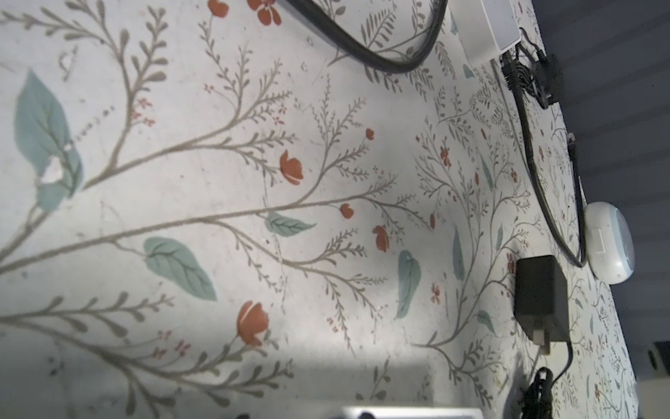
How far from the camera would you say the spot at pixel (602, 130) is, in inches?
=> I'd estimate 24.2in.
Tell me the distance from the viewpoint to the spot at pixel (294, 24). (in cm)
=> That's 15.1cm.
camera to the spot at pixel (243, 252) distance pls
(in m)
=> 0.107m, roughly.
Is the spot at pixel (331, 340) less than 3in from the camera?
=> no
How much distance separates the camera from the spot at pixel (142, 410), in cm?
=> 7.7cm, roughly.
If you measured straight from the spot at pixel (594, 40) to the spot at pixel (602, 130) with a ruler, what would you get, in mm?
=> The distance is about 129mm.
